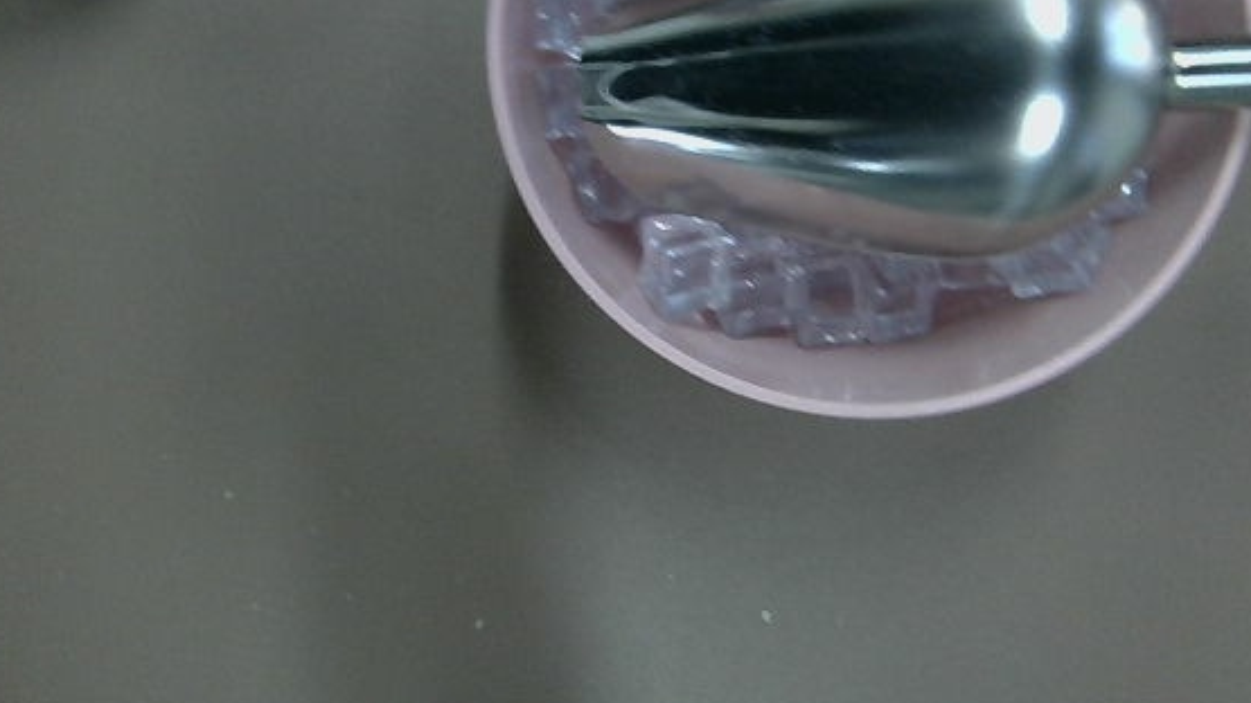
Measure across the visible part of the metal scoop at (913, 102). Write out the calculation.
True size: about 15.5 cm
Edge pixels: (608, 162), (1214, 43)
Size in the image = sqrt((1214 - 608)^2 + (162 - 43)^2) = 618 px
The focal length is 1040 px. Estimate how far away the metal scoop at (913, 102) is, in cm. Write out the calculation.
Depth = focal length * true size / size in the image = 1040 * 15.5 / 618 = 26.1 cm
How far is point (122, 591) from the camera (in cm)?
35.7
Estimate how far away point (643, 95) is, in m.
0.275
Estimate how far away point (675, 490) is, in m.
0.359
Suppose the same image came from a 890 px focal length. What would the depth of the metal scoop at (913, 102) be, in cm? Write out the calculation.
Depth = focal length * true size / size in the image = 890 * 15.5 / 618 = 22.3 cm
